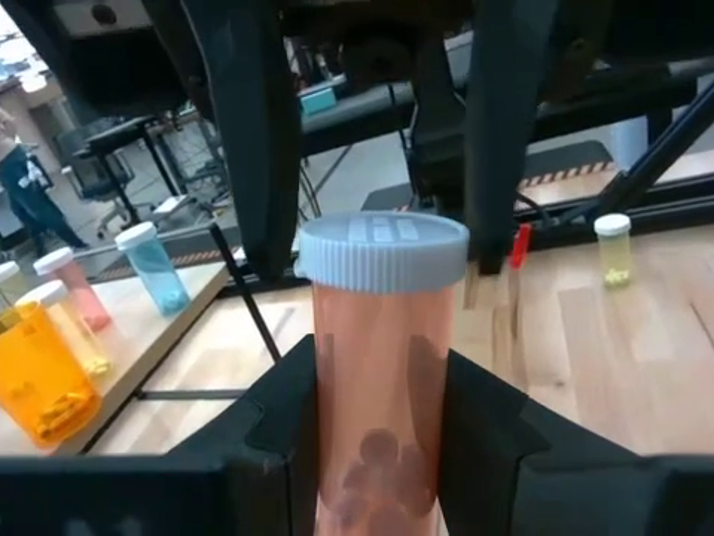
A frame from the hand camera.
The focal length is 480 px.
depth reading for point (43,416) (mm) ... 236
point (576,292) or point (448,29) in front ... point (448,29)
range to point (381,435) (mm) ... 82
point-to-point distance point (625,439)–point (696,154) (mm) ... 439
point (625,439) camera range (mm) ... 309
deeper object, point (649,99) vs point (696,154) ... point (649,99)
